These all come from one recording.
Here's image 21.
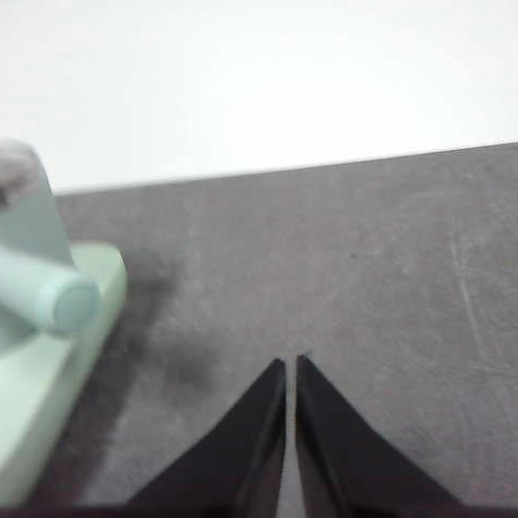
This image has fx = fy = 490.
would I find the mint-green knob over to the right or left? left
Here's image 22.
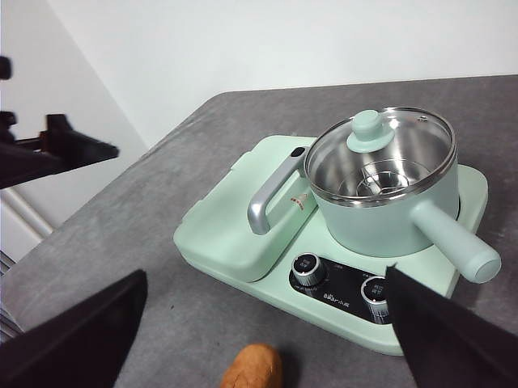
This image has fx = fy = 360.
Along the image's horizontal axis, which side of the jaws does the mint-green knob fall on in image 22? right
